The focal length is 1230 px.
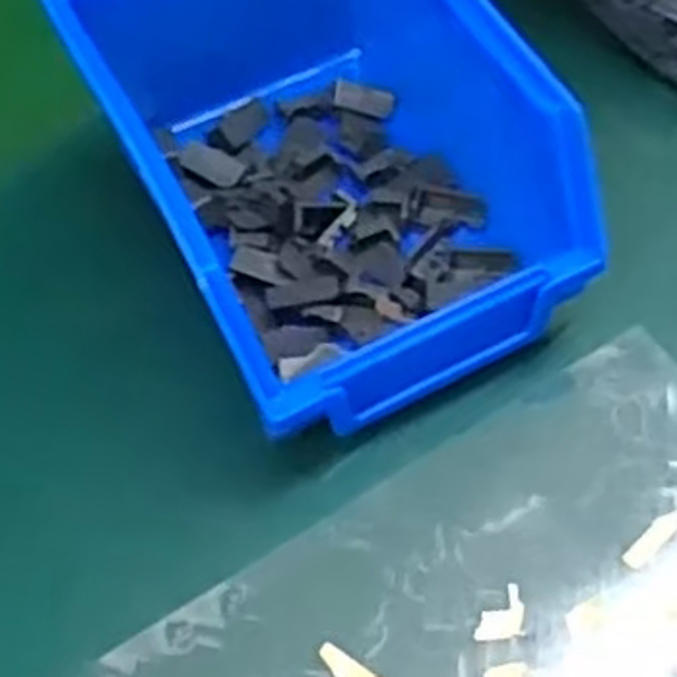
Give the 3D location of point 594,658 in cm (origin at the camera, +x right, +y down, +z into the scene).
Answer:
(6.7, 8.3, 31.4)

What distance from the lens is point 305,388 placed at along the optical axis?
1.039 ft

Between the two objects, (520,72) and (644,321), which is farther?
(644,321)

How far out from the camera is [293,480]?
1.128ft

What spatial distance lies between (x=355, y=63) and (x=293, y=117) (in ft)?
0.12

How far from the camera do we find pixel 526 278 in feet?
1.09

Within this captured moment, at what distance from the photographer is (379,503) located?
0.34 meters

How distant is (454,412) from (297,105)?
116 mm

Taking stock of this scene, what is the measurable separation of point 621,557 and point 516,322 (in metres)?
0.07

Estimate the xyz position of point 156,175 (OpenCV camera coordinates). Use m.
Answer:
(-0.046, -0.041, 0.314)

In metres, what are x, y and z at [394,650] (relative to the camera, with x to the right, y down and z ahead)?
(0.015, 0.082, 0.318)

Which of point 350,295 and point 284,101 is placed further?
point 284,101

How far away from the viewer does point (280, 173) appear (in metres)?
0.39

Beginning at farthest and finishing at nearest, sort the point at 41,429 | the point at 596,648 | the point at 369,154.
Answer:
the point at 369,154 → the point at 41,429 → the point at 596,648

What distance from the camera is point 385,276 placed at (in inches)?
14.29

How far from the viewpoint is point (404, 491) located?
34.2 cm

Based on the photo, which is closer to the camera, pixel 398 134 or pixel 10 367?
pixel 10 367

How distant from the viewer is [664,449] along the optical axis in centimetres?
34.3

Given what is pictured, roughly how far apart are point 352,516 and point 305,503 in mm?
14

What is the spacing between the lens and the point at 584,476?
0.34 m

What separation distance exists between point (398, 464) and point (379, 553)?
0.03 m

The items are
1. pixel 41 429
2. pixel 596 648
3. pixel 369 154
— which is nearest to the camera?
pixel 596 648

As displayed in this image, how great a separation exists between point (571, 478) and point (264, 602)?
0.300 ft
